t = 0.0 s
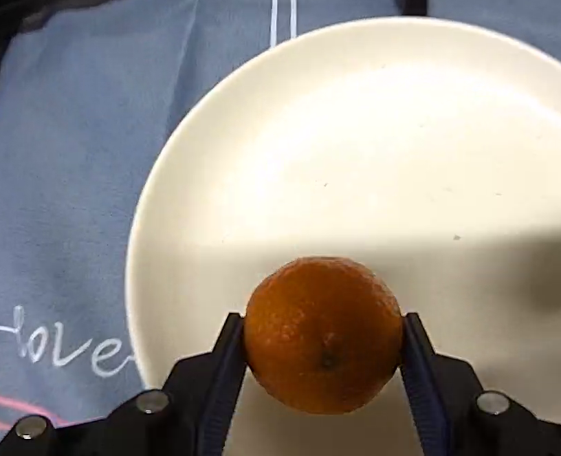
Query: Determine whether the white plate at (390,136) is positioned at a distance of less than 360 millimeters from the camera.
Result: Yes.
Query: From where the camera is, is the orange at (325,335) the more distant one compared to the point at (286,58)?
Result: No.
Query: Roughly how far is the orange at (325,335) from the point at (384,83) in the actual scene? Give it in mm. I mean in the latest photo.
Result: 152 millimeters.
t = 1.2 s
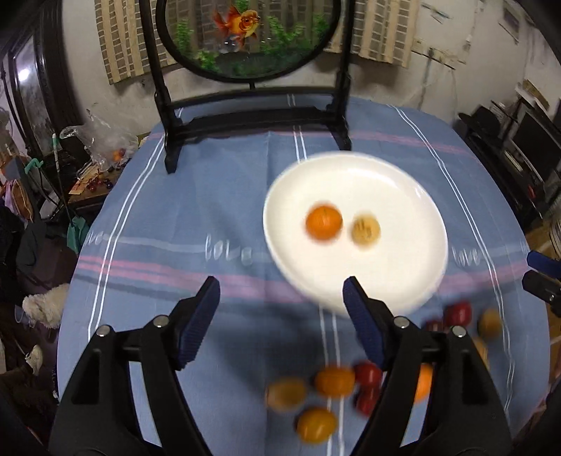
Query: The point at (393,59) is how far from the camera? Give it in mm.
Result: 632 millimeters.
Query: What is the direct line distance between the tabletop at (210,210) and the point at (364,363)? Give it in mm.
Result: 274 millimeters.
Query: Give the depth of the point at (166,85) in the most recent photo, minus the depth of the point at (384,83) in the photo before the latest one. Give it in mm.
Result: 611 millimeters.
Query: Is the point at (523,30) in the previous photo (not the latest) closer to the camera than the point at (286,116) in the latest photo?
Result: Yes.
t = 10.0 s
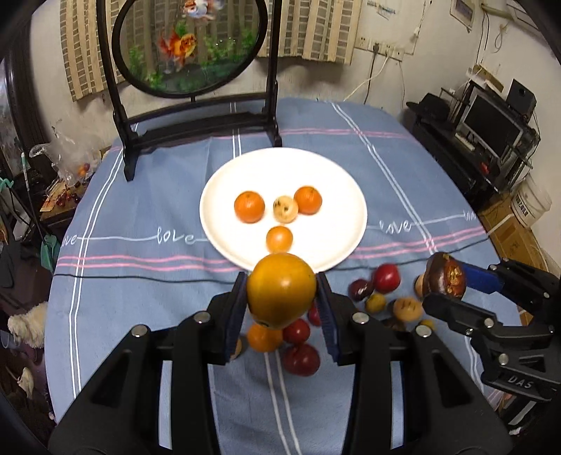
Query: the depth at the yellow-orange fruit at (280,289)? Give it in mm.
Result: 99 millimeters.
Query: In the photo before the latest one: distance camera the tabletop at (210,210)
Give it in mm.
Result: 296 millimeters.
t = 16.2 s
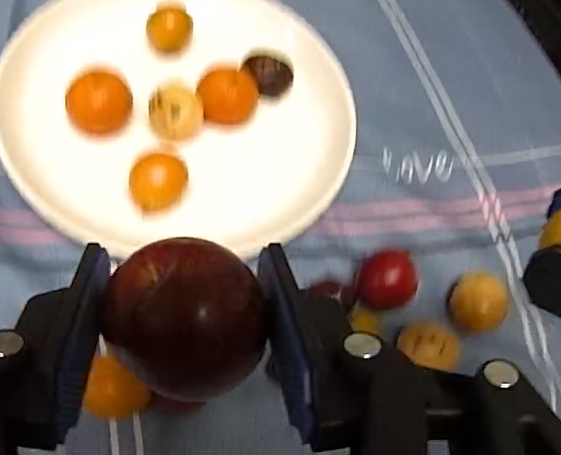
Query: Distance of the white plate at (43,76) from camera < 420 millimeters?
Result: Yes.
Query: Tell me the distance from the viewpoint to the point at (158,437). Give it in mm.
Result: 242 millimeters.
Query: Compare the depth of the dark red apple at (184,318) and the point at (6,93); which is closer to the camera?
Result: The dark red apple at (184,318).
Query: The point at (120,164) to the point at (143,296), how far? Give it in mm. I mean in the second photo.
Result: 911 millimeters.
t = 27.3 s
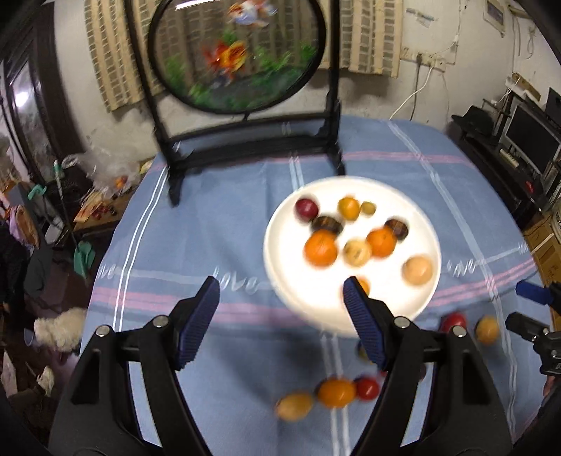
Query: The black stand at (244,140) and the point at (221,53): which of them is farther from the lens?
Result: The black stand at (244,140).
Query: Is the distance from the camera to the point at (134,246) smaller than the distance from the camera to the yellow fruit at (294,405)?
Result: No.
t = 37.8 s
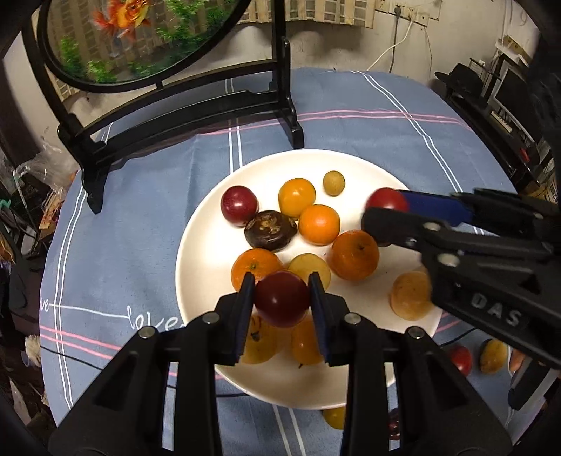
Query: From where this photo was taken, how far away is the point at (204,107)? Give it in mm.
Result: 267 millimeters.
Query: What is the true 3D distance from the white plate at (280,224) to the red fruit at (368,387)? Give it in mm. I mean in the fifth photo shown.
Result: 246 millimeters.
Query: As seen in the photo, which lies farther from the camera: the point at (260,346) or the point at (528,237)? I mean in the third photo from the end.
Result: The point at (528,237).
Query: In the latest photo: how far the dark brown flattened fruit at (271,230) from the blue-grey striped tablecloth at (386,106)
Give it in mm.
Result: 329 millimeters.
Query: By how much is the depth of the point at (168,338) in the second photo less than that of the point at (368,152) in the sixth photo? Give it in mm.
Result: 206 millimeters.
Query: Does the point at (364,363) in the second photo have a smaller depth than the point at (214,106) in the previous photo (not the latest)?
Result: Yes.
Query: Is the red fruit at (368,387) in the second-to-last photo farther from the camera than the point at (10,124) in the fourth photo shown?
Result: No.
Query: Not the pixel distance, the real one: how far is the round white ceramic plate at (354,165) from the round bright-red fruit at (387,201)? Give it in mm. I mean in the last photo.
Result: 119 millimeters.
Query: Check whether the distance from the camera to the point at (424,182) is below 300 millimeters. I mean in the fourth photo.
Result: No.
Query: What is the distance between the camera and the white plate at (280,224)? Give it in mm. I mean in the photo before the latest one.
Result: 313 millimeters.
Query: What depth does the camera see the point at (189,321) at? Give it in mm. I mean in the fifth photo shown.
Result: 75 millimeters.
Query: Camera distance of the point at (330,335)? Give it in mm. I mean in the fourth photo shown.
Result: 92 millimeters.
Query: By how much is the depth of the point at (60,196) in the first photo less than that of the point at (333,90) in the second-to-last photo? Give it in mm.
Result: 125 millimeters.
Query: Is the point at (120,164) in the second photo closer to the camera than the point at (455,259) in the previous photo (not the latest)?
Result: No.
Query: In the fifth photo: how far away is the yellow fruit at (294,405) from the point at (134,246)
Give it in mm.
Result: 342 millimeters.
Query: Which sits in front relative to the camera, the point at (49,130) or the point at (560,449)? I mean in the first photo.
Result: The point at (560,449).
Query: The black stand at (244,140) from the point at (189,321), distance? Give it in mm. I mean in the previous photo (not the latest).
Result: 388 millimeters.
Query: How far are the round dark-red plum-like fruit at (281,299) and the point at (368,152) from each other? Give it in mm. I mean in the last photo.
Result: 249 millimeters.
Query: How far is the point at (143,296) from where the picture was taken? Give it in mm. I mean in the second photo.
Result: 216 millimeters.
